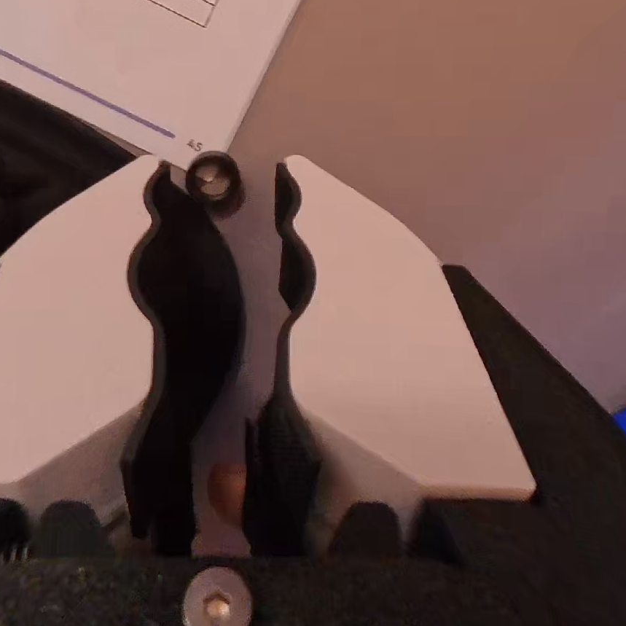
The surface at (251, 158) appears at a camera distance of 0.15 m.
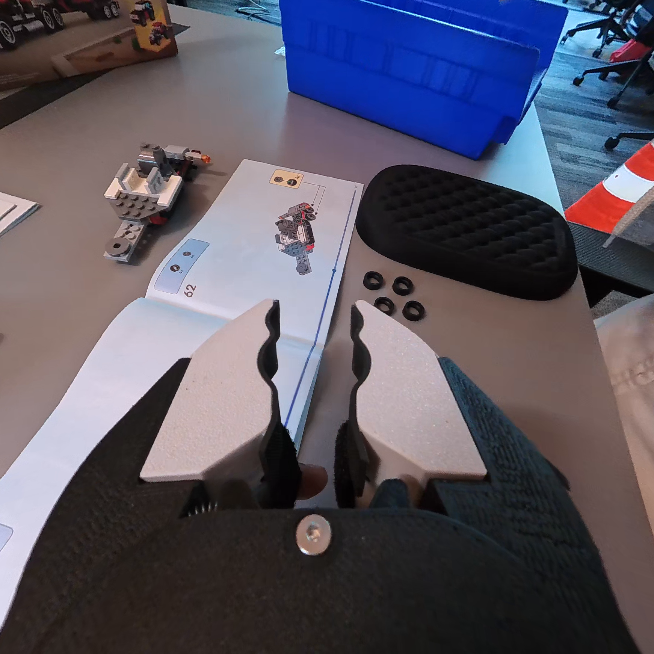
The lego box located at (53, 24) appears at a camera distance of 0.32 m.
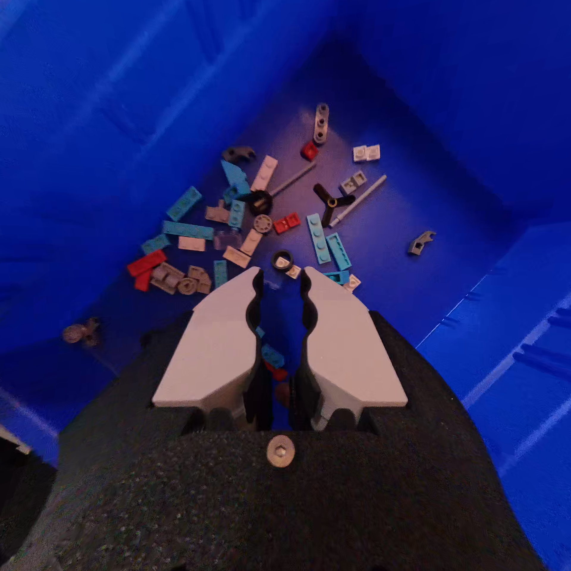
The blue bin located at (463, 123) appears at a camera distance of 0.14 m.
